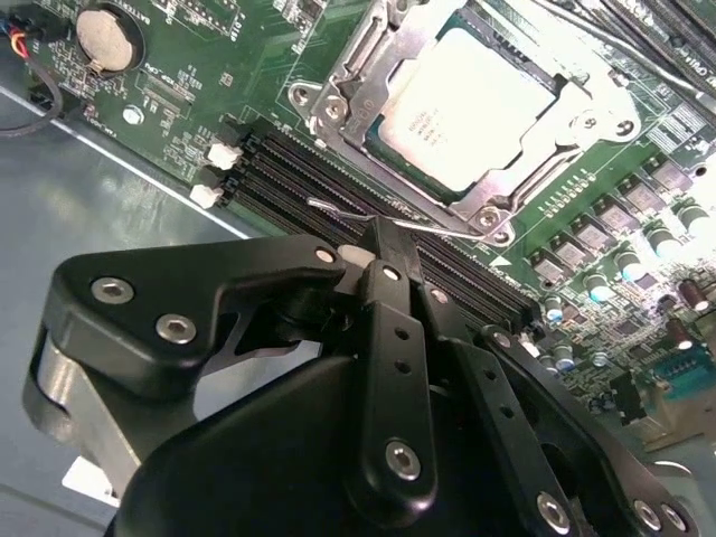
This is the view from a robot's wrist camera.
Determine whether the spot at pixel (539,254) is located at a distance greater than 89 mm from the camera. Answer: Yes
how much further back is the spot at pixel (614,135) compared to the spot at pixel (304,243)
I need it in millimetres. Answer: 32
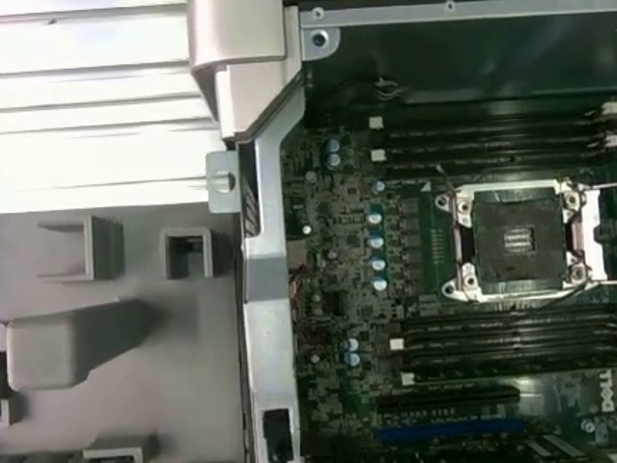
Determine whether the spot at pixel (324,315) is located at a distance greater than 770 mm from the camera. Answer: No
